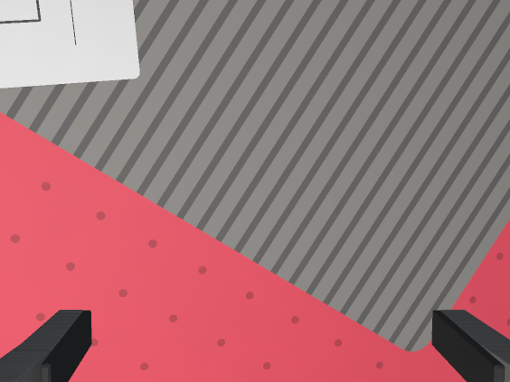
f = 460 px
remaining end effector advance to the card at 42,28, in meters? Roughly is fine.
around 0.09 m
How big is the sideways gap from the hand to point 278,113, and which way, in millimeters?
right 17 mm
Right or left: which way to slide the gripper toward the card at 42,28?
left
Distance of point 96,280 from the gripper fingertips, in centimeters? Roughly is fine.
around 13 cm
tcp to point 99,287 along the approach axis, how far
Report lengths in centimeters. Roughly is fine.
around 10 cm
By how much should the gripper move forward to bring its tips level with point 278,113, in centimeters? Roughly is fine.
around 11 cm
